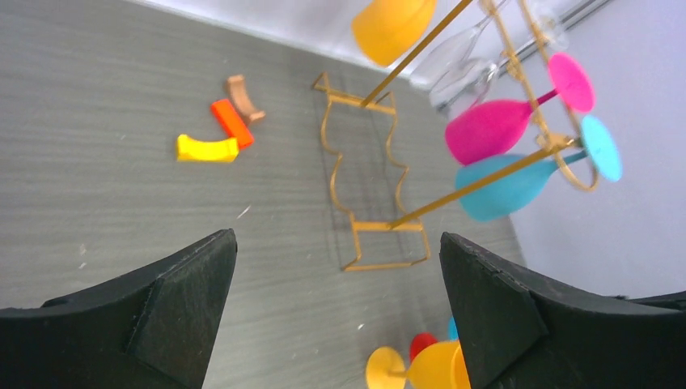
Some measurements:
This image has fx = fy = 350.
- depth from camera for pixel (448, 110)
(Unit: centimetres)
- 53.9cm
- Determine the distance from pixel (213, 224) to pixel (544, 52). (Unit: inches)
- 17.9in
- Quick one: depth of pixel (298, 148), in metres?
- 0.581m
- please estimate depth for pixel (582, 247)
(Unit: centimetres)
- 77.0cm
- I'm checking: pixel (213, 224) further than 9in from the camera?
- yes
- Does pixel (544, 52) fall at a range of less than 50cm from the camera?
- yes
